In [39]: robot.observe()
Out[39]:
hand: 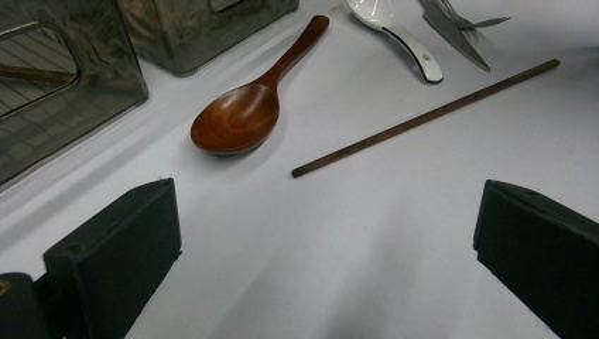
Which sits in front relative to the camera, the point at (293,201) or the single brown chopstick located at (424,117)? the point at (293,201)
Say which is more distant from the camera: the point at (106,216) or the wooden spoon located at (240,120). the wooden spoon located at (240,120)
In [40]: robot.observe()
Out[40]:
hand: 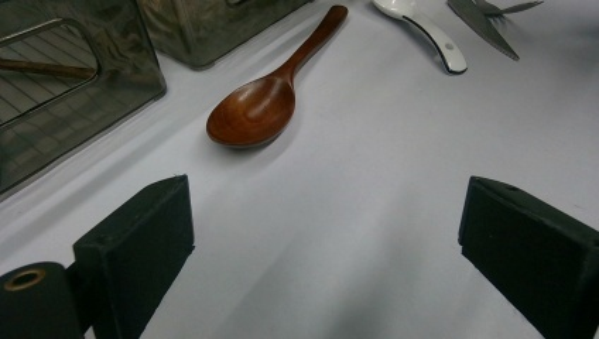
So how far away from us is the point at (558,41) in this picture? ~24.4 centimetres
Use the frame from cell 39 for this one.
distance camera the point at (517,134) ~19.8 centimetres
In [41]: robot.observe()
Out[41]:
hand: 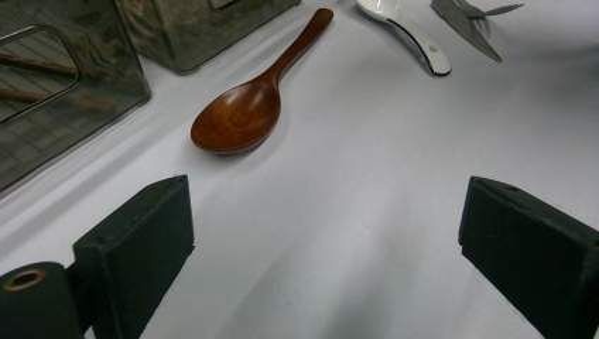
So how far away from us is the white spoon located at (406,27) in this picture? ~23.4 centimetres
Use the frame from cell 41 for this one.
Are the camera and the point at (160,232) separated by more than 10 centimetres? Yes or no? no
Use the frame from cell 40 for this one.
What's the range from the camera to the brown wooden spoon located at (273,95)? ~17.9 centimetres
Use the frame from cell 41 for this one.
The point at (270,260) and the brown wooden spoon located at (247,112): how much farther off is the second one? ~4.2 centimetres
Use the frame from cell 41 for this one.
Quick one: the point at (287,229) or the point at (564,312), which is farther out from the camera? the point at (287,229)
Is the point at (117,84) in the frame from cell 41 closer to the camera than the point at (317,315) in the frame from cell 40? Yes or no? no
